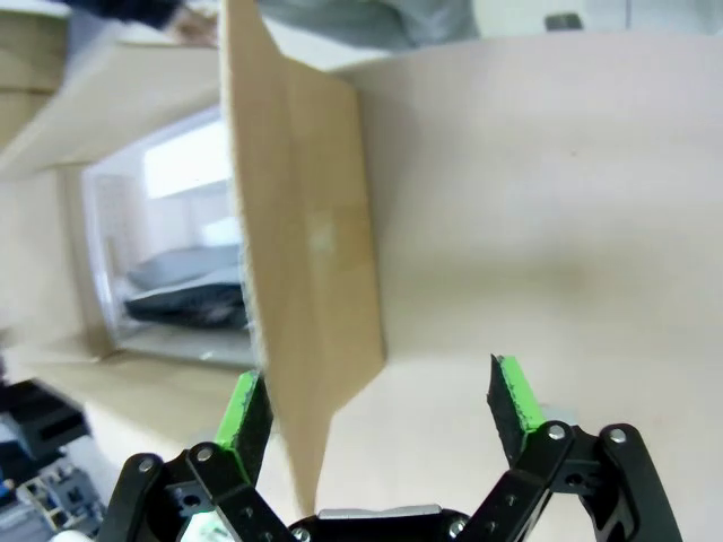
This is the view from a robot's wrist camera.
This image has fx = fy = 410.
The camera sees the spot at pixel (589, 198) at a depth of 266 millimetres.
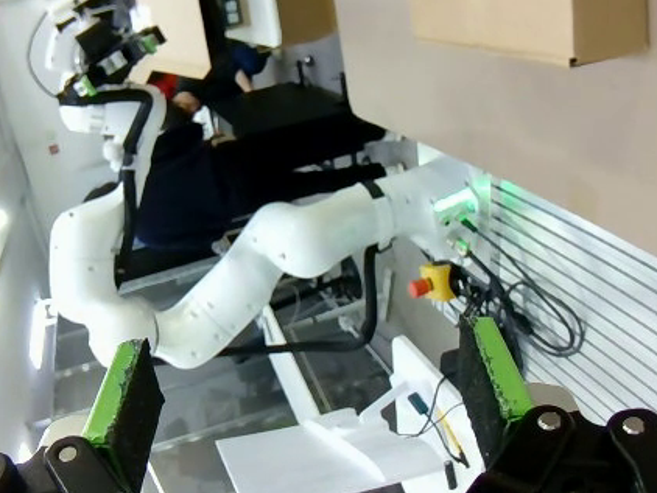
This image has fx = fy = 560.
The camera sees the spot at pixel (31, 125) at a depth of 5140 millimetres.
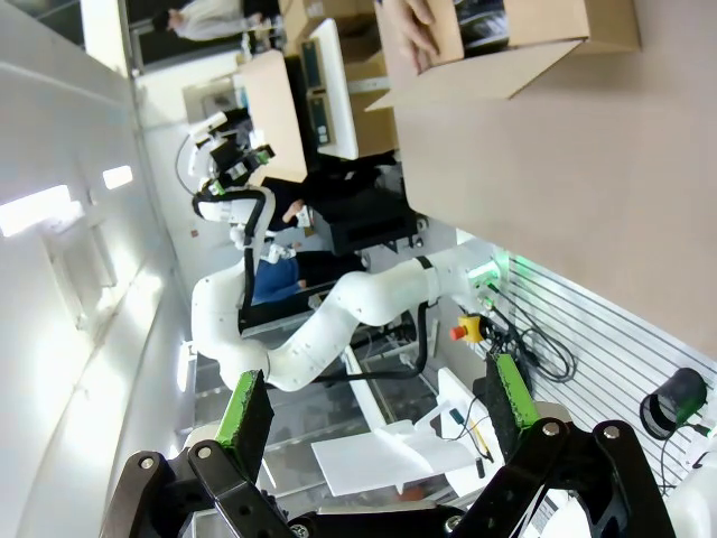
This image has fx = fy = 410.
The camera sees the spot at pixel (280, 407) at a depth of 3901 millimetres.
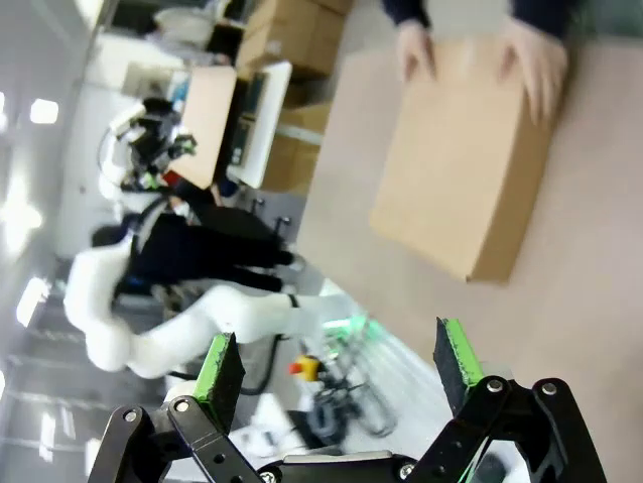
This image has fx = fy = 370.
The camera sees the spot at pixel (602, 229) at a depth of 388 millimetres.
